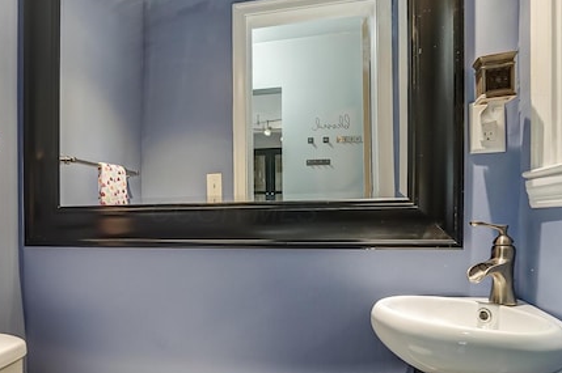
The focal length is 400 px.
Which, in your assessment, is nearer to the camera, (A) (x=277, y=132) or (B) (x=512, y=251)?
(B) (x=512, y=251)

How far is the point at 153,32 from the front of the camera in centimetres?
125

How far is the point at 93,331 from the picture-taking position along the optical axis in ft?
3.76

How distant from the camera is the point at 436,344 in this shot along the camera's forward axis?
2.34 ft

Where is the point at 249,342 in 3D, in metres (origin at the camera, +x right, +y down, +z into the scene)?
(-0.09, 0.43, 1.08)

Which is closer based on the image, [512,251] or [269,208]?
[512,251]

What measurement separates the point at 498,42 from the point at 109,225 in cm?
115

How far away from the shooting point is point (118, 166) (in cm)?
123

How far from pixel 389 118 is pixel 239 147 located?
0.42 metres

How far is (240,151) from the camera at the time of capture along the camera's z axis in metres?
1.17

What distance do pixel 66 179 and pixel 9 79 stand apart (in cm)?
36

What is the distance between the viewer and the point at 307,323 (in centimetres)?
106

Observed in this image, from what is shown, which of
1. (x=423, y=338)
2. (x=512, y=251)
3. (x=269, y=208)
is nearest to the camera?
(x=423, y=338)

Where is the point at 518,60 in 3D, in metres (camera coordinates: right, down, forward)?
(0.55, -0.29, 1.03)

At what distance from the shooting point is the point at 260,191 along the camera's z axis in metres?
1.14

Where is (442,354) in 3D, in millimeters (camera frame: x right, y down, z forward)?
(276, 294, 715)

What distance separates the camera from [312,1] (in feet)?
3.87

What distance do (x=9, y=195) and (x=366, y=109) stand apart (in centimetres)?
110

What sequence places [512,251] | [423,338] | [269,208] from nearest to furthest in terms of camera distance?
[423,338], [512,251], [269,208]

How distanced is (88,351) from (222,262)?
520mm

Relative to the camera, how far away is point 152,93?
4.08 ft

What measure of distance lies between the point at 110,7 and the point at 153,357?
1.12m
